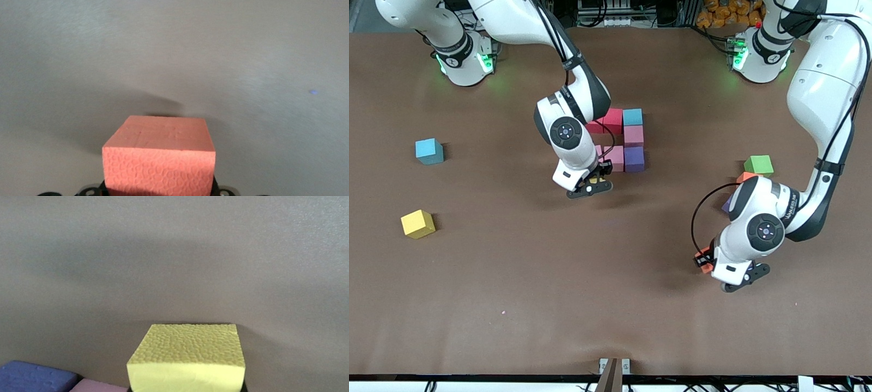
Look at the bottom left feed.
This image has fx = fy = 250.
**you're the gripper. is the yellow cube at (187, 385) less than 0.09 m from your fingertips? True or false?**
true

